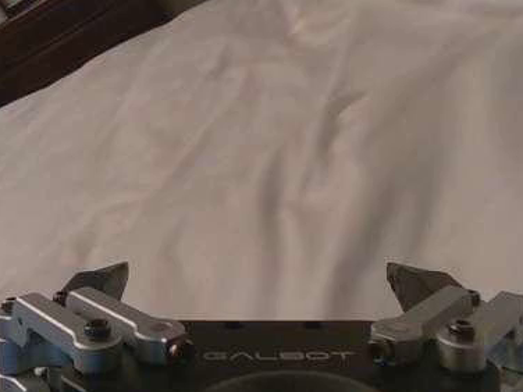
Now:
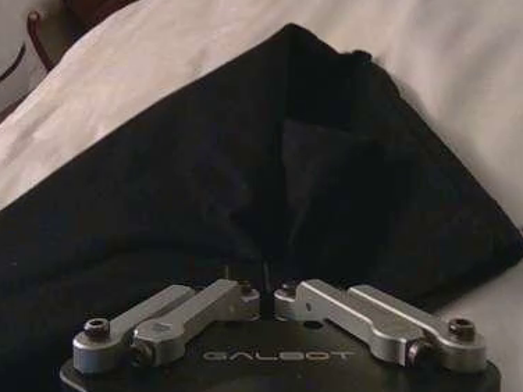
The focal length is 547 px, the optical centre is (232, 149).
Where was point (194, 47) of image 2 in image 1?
[84, 213]
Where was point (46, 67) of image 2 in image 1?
out of view
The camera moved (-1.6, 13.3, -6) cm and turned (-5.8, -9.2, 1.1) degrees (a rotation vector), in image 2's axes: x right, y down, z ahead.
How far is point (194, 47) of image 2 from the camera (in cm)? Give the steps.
In image 1: (84, 213)
Lens distortion: small
With the camera's turn undone = (84, 213) rotated by (5.8, 9.2, -1.1) degrees = (176, 158)
Parallax in y = 158 - 47 = 111 px
Pixels from centre = 158 - 149 = 9 px
Depth = (focal length · move down - pixels from centre · move ahead) / parallax = (547 · 13.3 - 9 · (-6)) / 111 = (7275.1 - (-54)) / 111 = 7329.1 / 111 = 66.0 cm
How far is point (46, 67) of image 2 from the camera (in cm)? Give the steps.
In image 1: out of view, so can't triangulate
Estimated depth ≈ 320.0 cm
